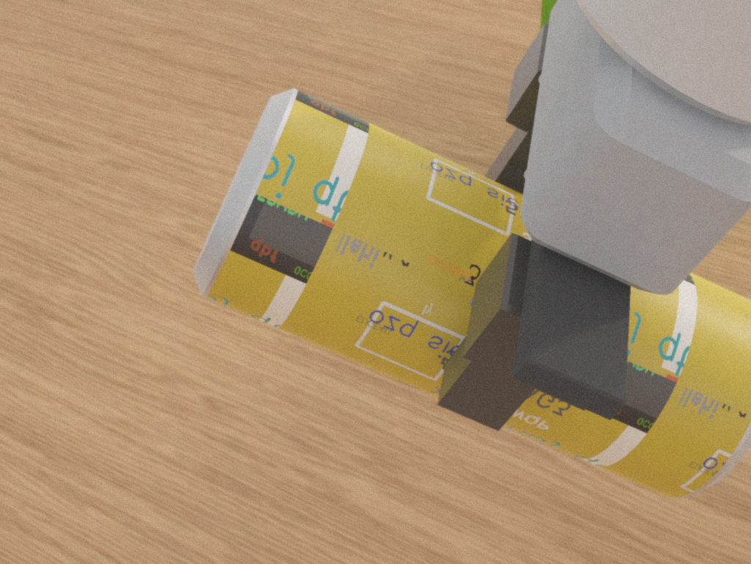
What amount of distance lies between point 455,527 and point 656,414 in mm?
1350

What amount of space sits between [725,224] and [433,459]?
1507 millimetres

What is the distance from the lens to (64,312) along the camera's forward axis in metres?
2.003

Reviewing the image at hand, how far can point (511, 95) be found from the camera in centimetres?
29.5

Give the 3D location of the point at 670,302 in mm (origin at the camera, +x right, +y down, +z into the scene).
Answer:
(68, 5, 276)

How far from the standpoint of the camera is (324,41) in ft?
9.379

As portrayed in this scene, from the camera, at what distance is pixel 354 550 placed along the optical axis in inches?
61.54

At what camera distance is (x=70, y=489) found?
5.467 feet

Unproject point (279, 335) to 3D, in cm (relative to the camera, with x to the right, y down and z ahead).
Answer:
(-15.5, 8.7, 193.6)

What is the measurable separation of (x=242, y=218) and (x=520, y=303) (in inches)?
2.62

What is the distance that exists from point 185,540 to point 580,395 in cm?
143.8

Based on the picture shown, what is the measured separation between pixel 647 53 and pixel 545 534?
1.430 meters

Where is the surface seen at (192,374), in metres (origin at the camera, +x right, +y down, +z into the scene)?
(-0.283, 0.144, 1.862)

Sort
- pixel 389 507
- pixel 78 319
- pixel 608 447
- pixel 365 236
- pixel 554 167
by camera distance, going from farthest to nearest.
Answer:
pixel 78 319, pixel 389 507, pixel 608 447, pixel 365 236, pixel 554 167

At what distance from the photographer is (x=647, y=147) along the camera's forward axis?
0.670ft

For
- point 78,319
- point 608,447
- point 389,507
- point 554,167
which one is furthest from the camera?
point 78,319

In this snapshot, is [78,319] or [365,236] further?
[78,319]

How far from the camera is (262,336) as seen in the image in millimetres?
1936

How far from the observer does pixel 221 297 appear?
0.273 m

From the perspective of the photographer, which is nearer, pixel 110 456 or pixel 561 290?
pixel 561 290

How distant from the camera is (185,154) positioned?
95.63 inches
